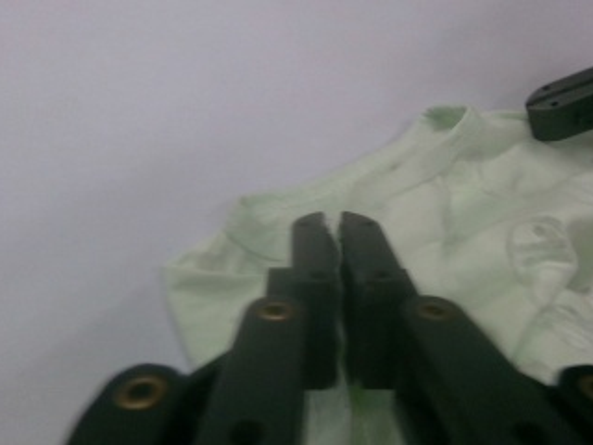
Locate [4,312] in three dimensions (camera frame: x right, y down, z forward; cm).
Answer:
(-9.1, 2.8, 12.4)

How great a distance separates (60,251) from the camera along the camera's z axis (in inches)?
5.45

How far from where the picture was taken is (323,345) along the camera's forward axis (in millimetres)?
80

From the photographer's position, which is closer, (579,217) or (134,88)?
(579,217)

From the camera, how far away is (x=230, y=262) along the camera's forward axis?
13.8 cm

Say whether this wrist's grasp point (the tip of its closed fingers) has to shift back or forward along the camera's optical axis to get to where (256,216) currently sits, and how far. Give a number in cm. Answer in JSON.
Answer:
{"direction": "forward", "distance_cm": 4.2}

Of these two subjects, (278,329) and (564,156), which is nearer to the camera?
(278,329)

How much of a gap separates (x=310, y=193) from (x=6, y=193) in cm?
11.6

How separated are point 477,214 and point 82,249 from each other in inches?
6.11

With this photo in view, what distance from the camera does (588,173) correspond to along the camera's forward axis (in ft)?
0.618

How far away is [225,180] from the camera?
6.53 inches

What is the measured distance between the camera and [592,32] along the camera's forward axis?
29.2cm

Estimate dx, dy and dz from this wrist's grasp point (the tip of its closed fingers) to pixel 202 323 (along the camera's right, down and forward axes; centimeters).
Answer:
(-3.6, 2.1, 0.1)

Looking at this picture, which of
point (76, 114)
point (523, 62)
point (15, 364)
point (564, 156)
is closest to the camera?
point (15, 364)

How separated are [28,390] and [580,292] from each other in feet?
0.623

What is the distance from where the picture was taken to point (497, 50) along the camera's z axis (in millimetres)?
256

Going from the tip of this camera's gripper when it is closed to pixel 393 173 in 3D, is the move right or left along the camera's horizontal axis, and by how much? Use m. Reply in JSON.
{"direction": "right", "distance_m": 0.034}

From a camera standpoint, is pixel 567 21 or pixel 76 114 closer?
pixel 76 114

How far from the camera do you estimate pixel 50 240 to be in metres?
0.140

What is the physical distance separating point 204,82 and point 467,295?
0.155 metres

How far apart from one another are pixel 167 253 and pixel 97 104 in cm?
8.7

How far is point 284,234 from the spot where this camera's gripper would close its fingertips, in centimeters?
4.0

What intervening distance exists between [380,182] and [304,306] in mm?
110

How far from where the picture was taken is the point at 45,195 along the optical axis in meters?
0.151

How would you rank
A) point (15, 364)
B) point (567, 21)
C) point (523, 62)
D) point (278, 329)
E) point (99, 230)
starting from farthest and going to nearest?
point (567, 21) → point (523, 62) → point (99, 230) → point (15, 364) → point (278, 329)

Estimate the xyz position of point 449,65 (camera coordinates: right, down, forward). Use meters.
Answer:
(0.090, -0.093, 0.238)

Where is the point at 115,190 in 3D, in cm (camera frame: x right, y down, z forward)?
(-7.1, -1.3, 15.6)
